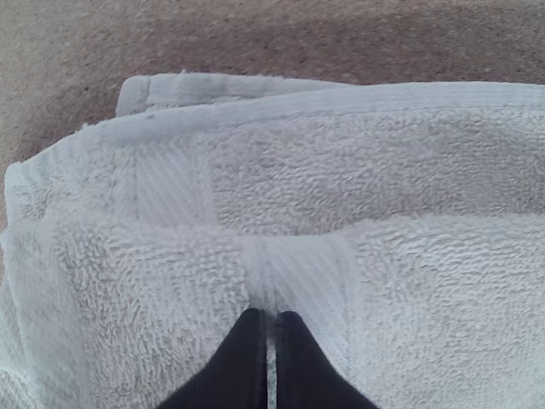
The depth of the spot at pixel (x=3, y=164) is 5.5 inches.
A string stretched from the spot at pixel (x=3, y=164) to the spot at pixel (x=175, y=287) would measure 3.1 inches.
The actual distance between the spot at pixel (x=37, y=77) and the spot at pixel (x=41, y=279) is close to 2.7 inches.
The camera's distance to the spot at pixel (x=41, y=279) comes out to 5.1 inches.
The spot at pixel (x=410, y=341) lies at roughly 5.5 inches from the camera.
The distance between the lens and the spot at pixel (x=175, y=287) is 5.2 inches.
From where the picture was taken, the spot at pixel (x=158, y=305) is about 5.2 inches away.
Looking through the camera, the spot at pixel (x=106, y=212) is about 5.2 inches away.
